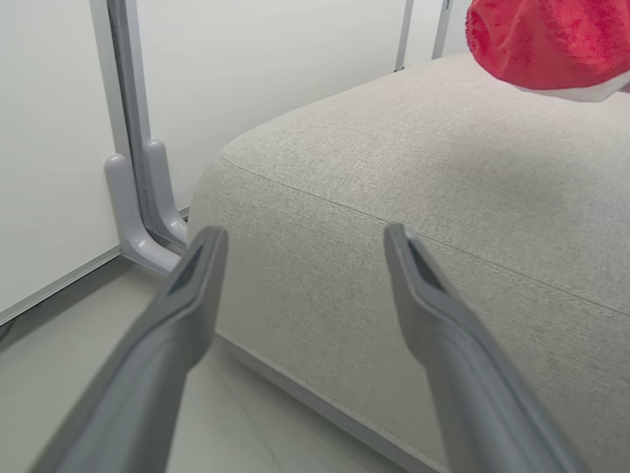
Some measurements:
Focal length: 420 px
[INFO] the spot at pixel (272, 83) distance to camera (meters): 0.92
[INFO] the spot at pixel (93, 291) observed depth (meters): 0.74
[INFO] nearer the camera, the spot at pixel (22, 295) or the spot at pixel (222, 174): spot at pixel (222, 174)
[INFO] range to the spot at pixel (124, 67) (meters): 0.61
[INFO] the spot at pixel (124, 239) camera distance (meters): 0.73
